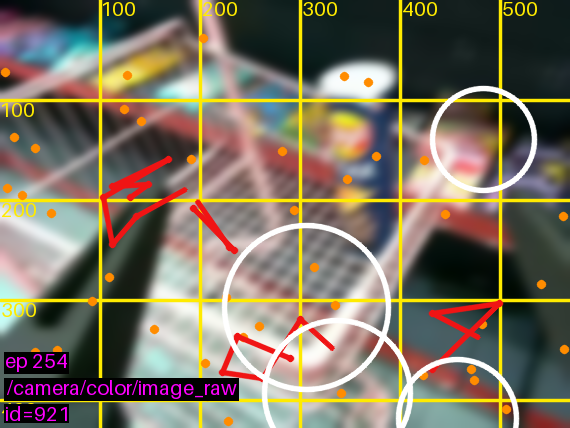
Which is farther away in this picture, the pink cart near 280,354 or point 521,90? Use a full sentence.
Checking the pink cart near 280,354 against point 521,90, the farther from the camera turns out to be point 521,90.
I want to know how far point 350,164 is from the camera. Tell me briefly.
The camera sees point 350,164 at a depth of 41.7cm.
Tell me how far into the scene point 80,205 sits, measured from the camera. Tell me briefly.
From the viewpoint of this photo, point 80,205 is 157.7cm away.
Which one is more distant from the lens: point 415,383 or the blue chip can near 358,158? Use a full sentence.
Of the two, point 415,383 and the blue chip can near 358,158, the farther is point 415,383.
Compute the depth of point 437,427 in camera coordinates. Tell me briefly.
Along the camera's viewing axis, point 437,427 is 90.9cm out.
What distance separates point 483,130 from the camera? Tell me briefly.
Point 483,130 sits 80.9cm from the camera.
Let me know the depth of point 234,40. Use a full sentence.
Seen from the camera, point 234,40 lies at a depth of 108.1cm.
